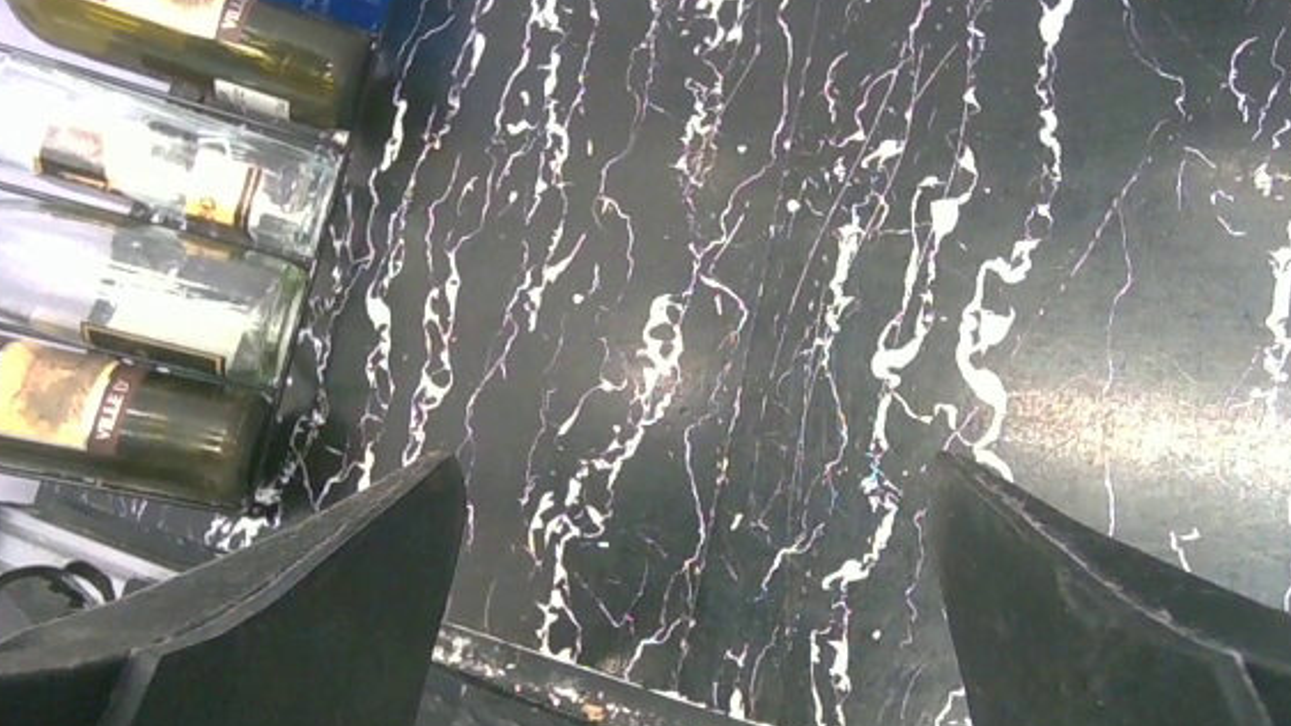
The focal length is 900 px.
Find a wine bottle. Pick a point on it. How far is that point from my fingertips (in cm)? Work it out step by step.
Where the fingertips would meet: pixel (692, 480), depth ≈ 14.9 cm
Wine bottle: pixel (99, 281), depth ≈ 53.7 cm
Ahead = object depth - fingertip depth = 53.7 - 14.9 = 38.8 cm
Right of the fingertips ≈ -36.1 cm
Down from the fingertips ≈ -6.8 cm
Total distance = sqrt(ahead^2 + right^2 + down^2) = sqrt(38.8^2 + (-36.1)^2 + (-6.8)^2) = 53.4 cm
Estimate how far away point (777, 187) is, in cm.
48.2
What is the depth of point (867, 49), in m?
0.477
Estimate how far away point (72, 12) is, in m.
0.547
